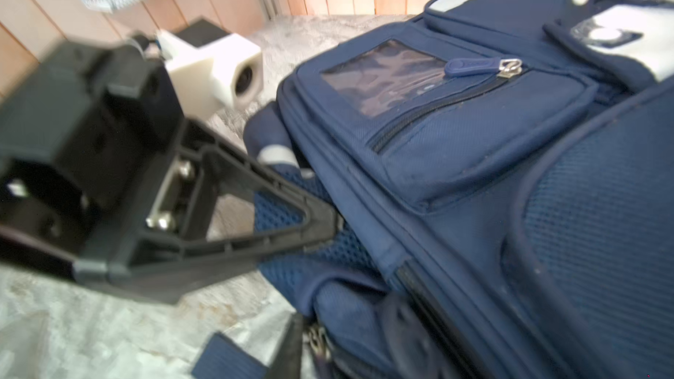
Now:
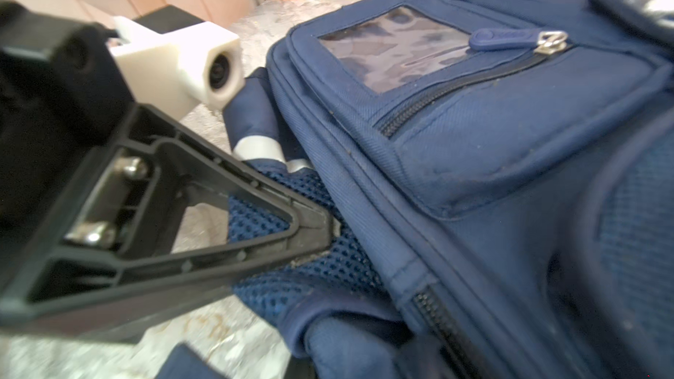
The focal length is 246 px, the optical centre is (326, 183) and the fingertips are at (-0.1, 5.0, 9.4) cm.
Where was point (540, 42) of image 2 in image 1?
[501, 68]
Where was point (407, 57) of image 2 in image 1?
[394, 85]
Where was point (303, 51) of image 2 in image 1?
[308, 85]
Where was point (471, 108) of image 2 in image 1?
[440, 126]
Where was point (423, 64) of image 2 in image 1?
[406, 90]
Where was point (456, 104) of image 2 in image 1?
[428, 124]
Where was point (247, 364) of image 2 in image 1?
[253, 347]
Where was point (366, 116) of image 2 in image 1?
[359, 136]
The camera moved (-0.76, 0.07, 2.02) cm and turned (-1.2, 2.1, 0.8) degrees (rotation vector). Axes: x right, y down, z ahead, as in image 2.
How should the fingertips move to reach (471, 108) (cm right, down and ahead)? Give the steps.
Same point in image 1: (440, 126)
Lens distortion: small
Without the rotation = (440, 126) rotated by (1.2, -2.1, -0.8) degrees = (429, 120)
Shift in x = 429 − 471 = -42 px
Pixels from centre = 429 − 326 = 103 px
Depth = (focal length × move right − pixels from centre × move ahead) / shift = (246 × (-0.76) − 103 × 2.02) / (-42) = (-186.96 − 208.06) / (-42) = -395.02 / (-42) = 9.4 cm
Right of the camera ≈ 5.6 cm
Down from the camera ≈ -2.7 cm
Offset = (right, down, depth) − fingertips = (5.6, -2.7, 9.4) − (-0.1, 5.0, 9.4) = (5.7, -7.7, 0.0) cm
Would closing now pinch that exact spot? no
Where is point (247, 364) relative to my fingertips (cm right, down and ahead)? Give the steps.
Same point in image 1: (253, 347)
Lens distortion: small
Without the rotation = (253, 347) rotated by (1.2, -2.1, -0.8) degrees = (246, 343)
Shift in y = 343 − 364 = -21 px
Pixels from centre = 343 − 183 = 160 px
Depth = (focal length × move down − pixels from centre × move ahead) / shift = (246 × 0.07 − 160 × 2.02) / (-21) = (17.22 − 323.2) / (-21) = -305.98 / (-21) = 14.6 cm
Right of the camera ≈ -4.6 cm
Down from the camera ≈ 10.1 cm
Offset = (right, down, depth) − fingertips = (-4.6, 10.1, 14.6) − (-0.1, 5.0, 9.4) = (-4.5, 5.1, 5.2) cm
Would closing now pinch that exact spot? no
